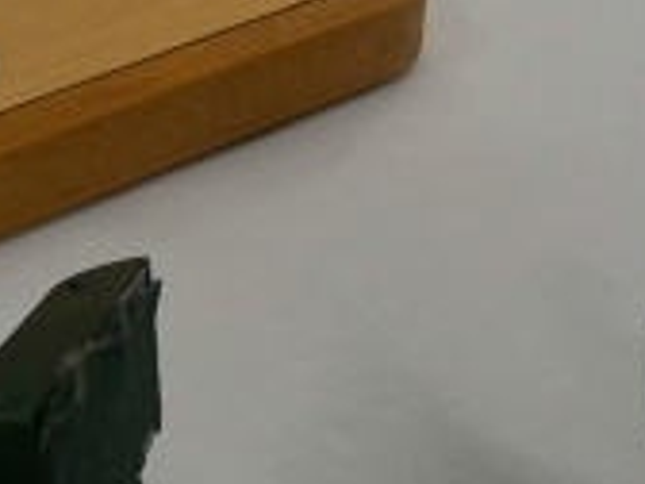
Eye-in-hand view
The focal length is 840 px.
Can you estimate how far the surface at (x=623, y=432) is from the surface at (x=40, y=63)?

around 12.0 cm

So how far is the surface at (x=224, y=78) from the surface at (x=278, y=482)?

around 7.3 cm

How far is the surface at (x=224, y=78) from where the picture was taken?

around 15.5 cm

